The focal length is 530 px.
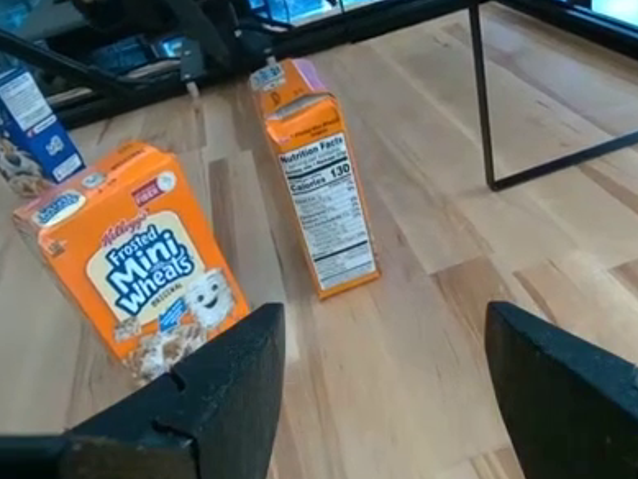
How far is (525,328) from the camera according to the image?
88 millimetres

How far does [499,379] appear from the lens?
0.10 meters

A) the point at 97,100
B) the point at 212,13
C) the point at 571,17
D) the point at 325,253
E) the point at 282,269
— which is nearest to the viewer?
the point at 325,253

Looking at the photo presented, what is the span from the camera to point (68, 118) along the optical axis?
0.70 m

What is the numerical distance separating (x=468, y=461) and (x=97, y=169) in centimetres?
21.6

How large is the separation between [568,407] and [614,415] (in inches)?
0.43

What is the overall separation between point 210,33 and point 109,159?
0.280 ft

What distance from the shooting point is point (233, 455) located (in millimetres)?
74

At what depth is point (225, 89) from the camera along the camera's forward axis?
0.68 m

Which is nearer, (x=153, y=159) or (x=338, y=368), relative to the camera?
(x=153, y=159)

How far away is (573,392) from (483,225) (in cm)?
29.1

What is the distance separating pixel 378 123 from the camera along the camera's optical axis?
19.89 inches

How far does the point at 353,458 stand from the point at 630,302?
0.17 m

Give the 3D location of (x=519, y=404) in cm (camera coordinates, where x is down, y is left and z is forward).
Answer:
(2.8, -3.4, 8.8)

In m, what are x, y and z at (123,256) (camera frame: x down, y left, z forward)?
(0.008, 0.092, 0.256)

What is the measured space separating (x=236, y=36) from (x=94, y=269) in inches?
20.82

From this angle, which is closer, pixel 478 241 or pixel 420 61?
pixel 478 241

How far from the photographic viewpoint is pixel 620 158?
0.37m

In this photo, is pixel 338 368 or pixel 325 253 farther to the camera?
pixel 325 253

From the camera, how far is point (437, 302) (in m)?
0.31

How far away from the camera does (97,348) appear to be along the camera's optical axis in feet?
1.16

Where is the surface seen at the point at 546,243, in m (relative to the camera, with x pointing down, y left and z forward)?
(0.003, -0.141, 0.322)

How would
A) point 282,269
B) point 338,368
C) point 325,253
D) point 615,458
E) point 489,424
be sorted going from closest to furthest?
point 615,458 → point 489,424 → point 338,368 → point 325,253 → point 282,269
